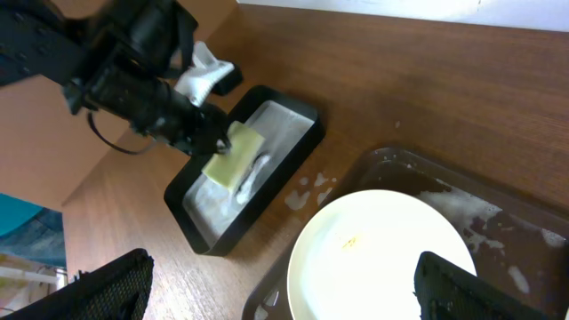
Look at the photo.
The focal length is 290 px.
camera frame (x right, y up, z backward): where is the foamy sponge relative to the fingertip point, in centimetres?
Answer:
(-8.4, 2.1, -34.0)
